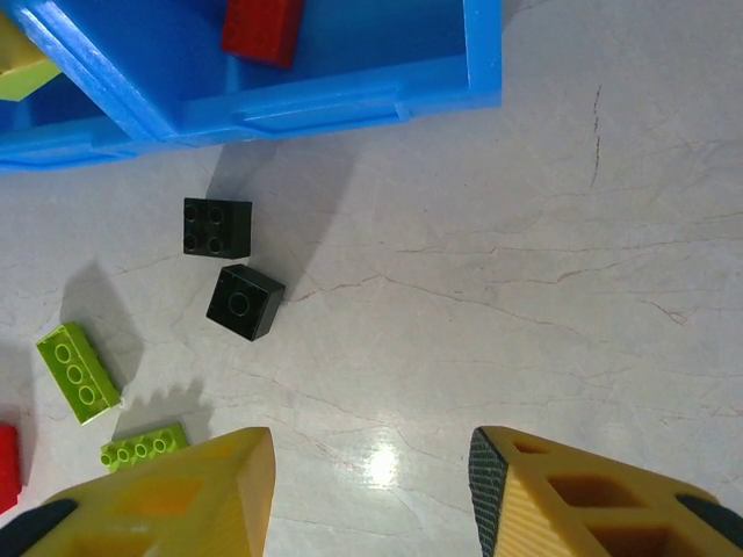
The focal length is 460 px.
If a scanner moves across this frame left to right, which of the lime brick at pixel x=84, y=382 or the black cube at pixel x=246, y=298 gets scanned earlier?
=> the lime brick
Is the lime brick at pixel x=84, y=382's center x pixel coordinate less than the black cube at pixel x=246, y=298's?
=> yes
